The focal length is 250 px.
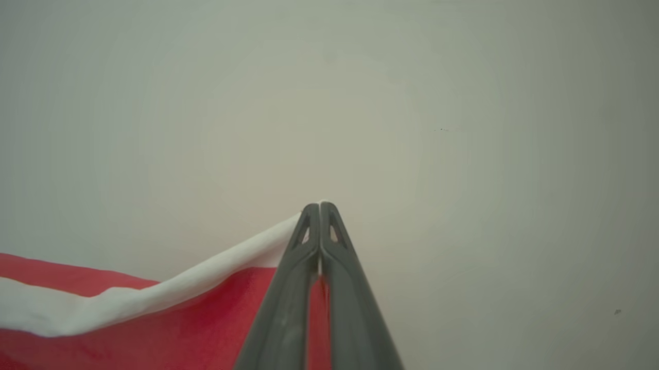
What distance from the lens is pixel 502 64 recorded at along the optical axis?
243 mm
